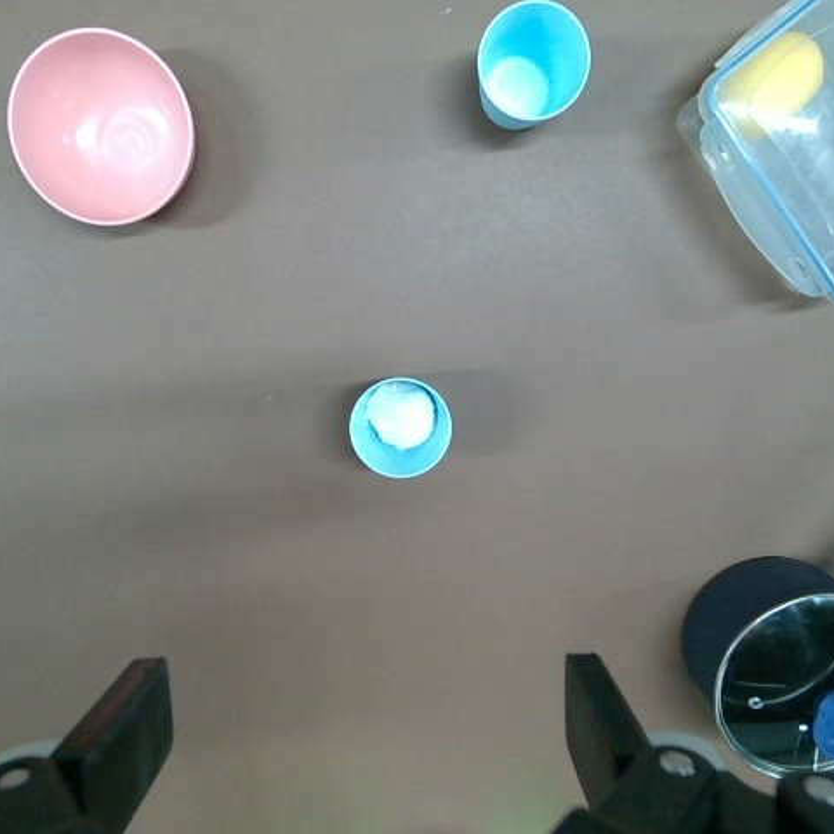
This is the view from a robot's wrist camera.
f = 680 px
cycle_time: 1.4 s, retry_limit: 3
Query: Give the along-axis distance from the fingertip plane to the spot at (398, 430).
Result: The forward distance from the fingertips along the gripper's axis to the spot at (398, 430) is 0.404 m.
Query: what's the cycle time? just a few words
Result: 1.4 s
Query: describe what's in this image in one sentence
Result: A view from above of a grey-brown surface with a pink bowl, two light blue cups, a clear plastic container with something yellow in it and a dark pot with a glass lid, with black gripper fingers at the bottom edge.
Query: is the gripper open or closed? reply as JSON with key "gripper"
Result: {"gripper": "open"}
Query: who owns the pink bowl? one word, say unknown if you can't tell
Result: Unknown
Query: Horizontal and vertical move so the jaws point at the spot at (398, 430)?
Result: Along its own axes, the gripper should go toward the spot at (398, 430) by 0.002 m to the right and 0.004 m up.
